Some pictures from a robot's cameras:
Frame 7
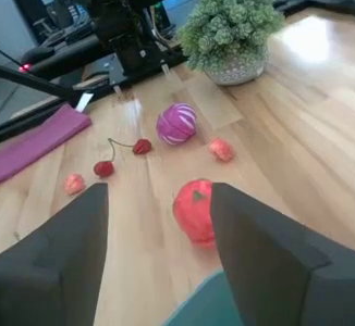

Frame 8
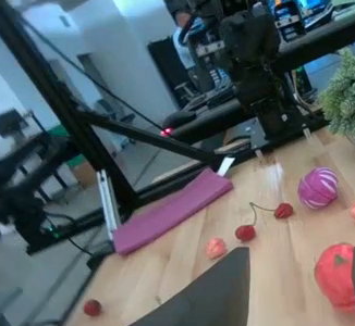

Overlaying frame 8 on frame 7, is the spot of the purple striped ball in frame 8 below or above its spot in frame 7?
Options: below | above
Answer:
below
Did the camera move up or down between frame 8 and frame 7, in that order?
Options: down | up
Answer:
down
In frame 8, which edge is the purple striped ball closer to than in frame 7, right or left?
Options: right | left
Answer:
right
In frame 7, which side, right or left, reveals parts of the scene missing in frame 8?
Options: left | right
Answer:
right
